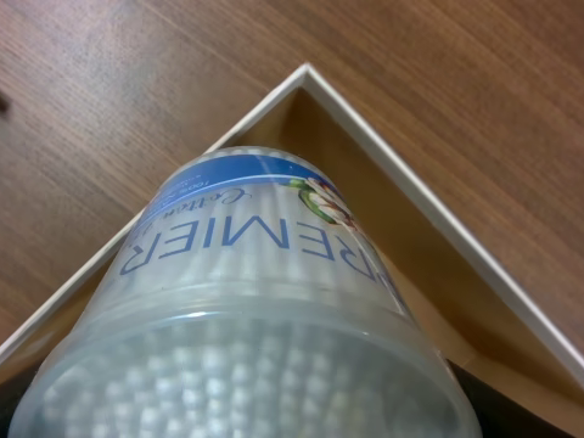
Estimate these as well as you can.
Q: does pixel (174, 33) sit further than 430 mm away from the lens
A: No
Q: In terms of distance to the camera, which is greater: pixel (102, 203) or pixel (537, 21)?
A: pixel (537, 21)
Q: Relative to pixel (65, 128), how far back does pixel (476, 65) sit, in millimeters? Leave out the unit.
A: 37
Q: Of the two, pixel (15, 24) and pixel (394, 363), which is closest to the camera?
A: pixel (394, 363)
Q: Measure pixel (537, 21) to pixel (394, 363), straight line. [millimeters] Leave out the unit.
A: 292
